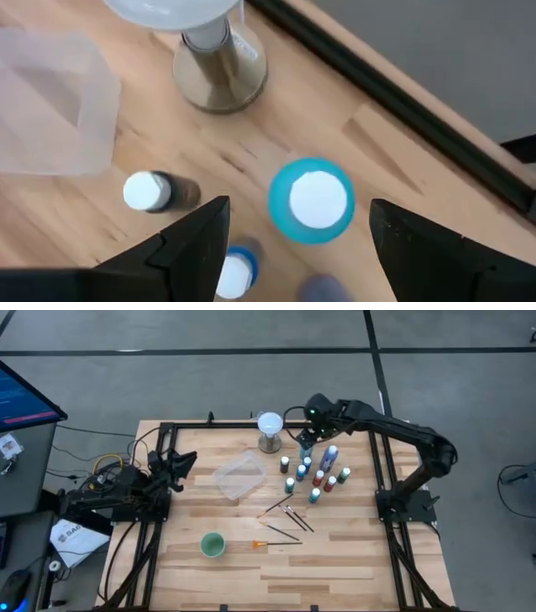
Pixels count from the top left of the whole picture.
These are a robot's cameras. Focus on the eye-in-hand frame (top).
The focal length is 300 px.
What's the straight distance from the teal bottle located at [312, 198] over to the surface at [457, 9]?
about 1499 mm

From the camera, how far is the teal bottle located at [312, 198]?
about 143 mm

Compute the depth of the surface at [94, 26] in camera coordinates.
about 343 mm

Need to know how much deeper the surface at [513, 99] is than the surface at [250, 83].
about 868 mm

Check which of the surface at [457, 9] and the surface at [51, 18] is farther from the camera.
the surface at [457, 9]

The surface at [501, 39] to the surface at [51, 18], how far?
about 1538 mm

